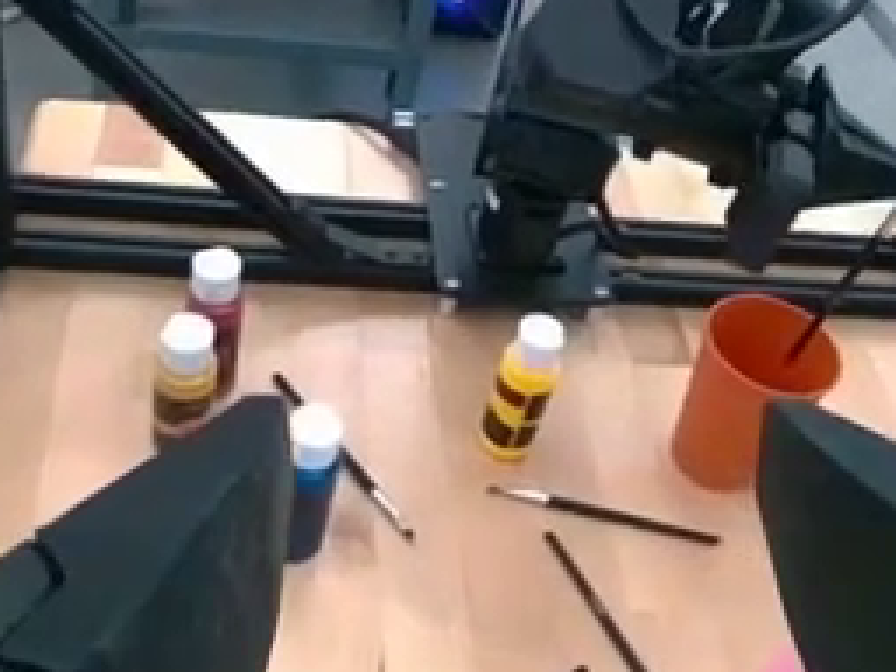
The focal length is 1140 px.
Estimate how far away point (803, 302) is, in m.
0.849
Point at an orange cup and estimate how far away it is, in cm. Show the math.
Location: (743, 369)
Edge pixels: (677, 462), (804, 308)
Size in the image = √((804 − 677)² + (462 − 308)²) = 200 px
Physical size ≈ 12.3 cm
Depth = focal length × physical size / size in the image = 1140 × 12.3 / 200 = 70.1 cm
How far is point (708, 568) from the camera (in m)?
0.668
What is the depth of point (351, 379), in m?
0.729
